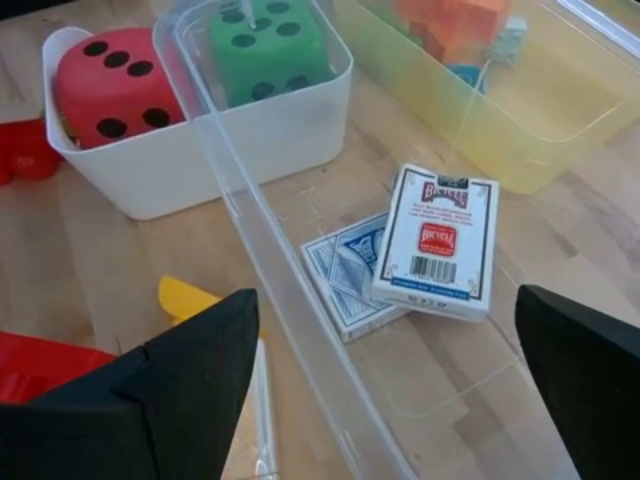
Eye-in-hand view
In standard pixel coordinates, does the yellow block @ (188, 295) have a larger x-coordinate than the blue card pack @ (343, 267)? Return JSON. -> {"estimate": "no"}
Dragging the mouse pointer from the yellow block @ (188, 295) to the red-and-white card pack @ (436, 243) in this image, which way would it move, right or left? Return JSON. -> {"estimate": "right"}
Measured horizontally, which is nearer the right border of the photo: the blue card pack @ (343, 267) or the red die @ (108, 82)? Return JSON. -> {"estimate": "the blue card pack"}
From the camera's view, is the claim 'the green die @ (263, 40) is not left of the red-and-white card pack @ (436, 243)' mistaken? Return JSON. -> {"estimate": "yes"}
For someone standing behind the camera and looking the same way, is the red die @ (108, 82) to their right or left? Return JSON. -> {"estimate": "left"}
